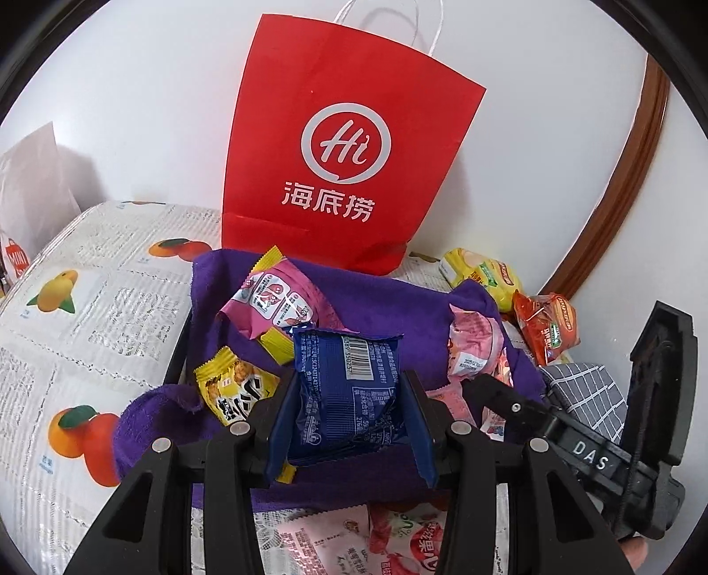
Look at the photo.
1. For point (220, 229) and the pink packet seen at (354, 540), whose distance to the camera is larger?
Point (220, 229)
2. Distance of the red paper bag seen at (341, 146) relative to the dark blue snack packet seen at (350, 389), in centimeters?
~21.7 centimeters
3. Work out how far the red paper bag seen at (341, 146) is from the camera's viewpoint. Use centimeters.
~22.2 centimeters
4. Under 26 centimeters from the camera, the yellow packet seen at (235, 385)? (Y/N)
Y
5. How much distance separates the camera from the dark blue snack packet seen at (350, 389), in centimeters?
~10.8 centimeters
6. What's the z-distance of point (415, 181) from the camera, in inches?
~10.0 inches
